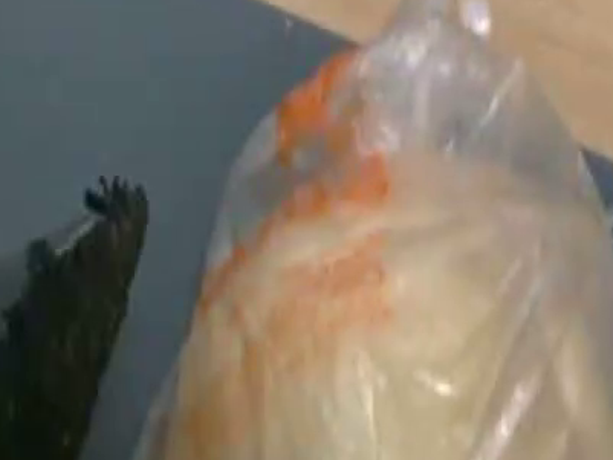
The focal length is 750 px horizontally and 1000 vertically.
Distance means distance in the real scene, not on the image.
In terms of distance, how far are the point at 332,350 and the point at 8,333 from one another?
0.038m

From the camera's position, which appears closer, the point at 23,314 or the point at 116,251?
the point at 23,314

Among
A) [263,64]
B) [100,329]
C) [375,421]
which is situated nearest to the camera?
[375,421]

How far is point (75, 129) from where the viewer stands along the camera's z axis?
193 millimetres

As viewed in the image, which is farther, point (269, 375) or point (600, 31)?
point (600, 31)

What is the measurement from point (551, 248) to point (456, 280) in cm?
1.7

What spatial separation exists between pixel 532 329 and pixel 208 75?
13.1cm

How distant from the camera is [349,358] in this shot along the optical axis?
3.69 inches

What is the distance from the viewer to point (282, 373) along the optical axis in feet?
0.320

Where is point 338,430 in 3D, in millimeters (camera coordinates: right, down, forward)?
(4, 18, 93)

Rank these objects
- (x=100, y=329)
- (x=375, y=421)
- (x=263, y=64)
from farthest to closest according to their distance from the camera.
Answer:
(x=263, y=64) → (x=100, y=329) → (x=375, y=421)

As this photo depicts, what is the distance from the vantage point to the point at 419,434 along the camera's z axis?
90 mm

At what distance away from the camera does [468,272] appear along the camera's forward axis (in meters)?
0.093

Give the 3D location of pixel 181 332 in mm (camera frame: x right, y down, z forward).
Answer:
(-26, 16, 160)

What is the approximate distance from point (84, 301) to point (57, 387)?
1.1 centimetres

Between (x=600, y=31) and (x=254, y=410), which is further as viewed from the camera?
(x=600, y=31)

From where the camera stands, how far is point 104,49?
0.210m

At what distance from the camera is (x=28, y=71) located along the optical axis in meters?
0.204

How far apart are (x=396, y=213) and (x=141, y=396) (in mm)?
71

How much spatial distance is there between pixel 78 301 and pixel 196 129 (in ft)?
0.301

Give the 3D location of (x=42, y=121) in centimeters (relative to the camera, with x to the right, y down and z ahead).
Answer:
(-6.5, -2.1, 19.4)

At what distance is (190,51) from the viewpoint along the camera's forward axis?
211mm

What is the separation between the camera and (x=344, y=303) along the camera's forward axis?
9.6 centimetres
